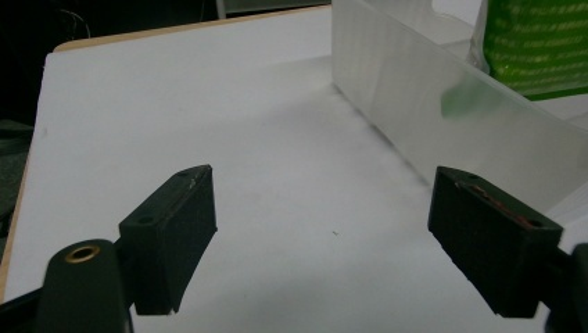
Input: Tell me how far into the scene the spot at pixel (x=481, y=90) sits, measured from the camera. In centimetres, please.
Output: ~15.1 centimetres
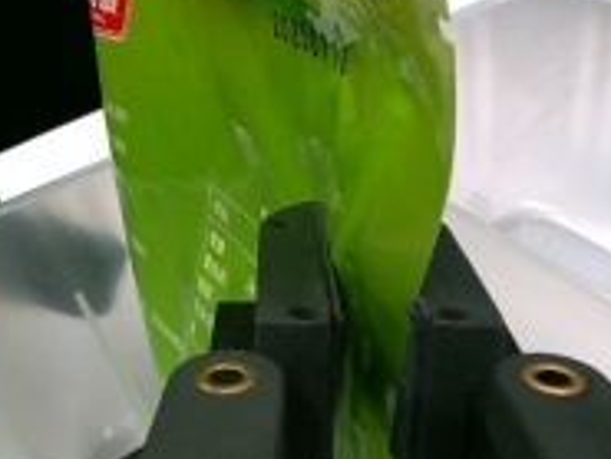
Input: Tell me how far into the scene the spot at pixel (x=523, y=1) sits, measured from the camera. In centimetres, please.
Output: ~25.6 centimetres
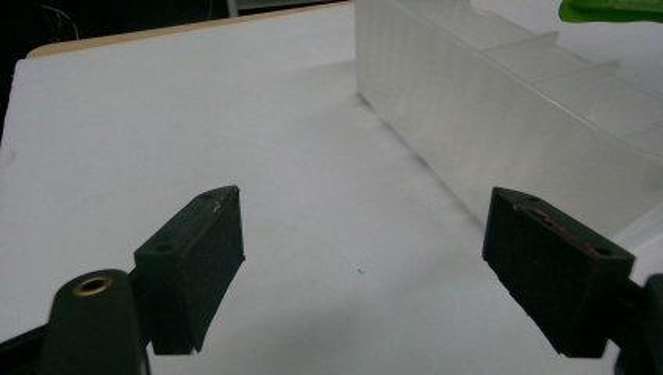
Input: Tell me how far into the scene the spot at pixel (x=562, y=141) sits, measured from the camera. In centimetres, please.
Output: ~13.5 centimetres
